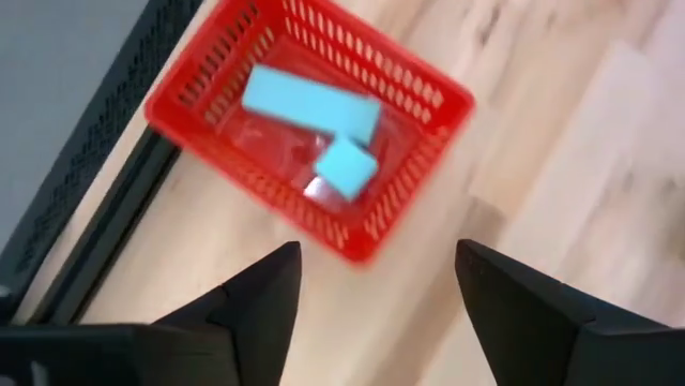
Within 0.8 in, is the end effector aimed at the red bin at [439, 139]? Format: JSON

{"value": false}

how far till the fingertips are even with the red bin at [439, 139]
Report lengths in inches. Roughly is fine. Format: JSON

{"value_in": 4}

